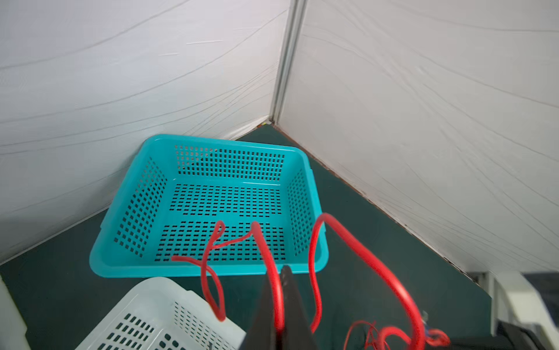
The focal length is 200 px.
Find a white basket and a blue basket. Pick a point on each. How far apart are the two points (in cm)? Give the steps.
White basket: pixel (162, 317), depth ~ 28.6 cm
Blue basket: pixel (195, 181), depth ~ 48.3 cm
Gap in the image plane ~ 17.8 cm
Depth gap = 48.3 - 28.6 = 19.7 cm
Straight-line distance = sqrt(gap in the image plane**2 + depth gap**2) = sqrt(17.8**2 + 19.7**2) = 26.6 cm
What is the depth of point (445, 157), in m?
0.44
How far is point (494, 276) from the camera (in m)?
0.48
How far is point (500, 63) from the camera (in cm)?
33.1
